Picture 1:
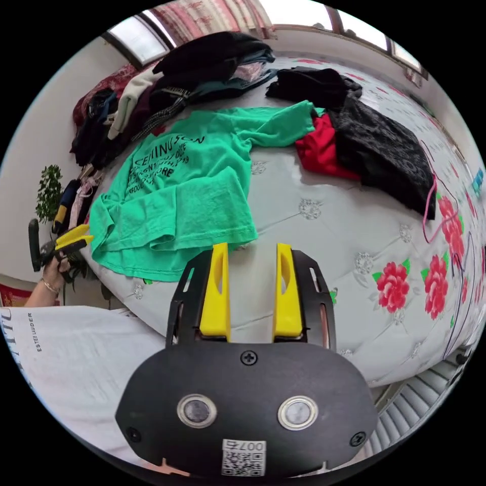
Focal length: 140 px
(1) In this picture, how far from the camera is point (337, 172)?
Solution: 17.3 centimeters
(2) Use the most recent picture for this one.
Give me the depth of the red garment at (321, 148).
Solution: 16.5 centimeters
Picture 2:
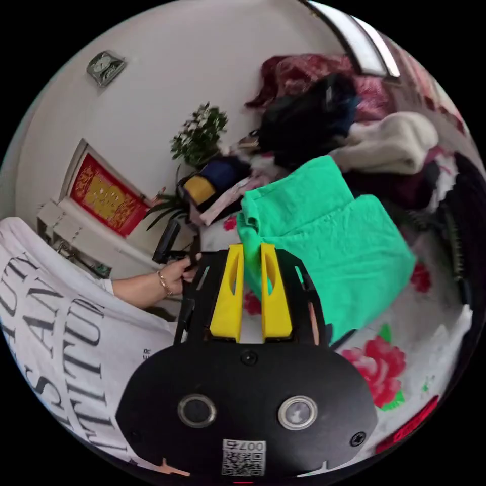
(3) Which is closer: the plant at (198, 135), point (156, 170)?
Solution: The plant at (198, 135)
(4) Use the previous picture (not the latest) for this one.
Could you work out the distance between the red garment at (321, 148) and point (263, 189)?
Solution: 11.4 centimeters
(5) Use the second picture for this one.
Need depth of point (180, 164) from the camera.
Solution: 101.1 centimeters
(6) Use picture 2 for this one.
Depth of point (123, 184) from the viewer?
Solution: 107.6 centimeters
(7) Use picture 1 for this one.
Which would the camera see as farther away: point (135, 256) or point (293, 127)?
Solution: Point (135, 256)
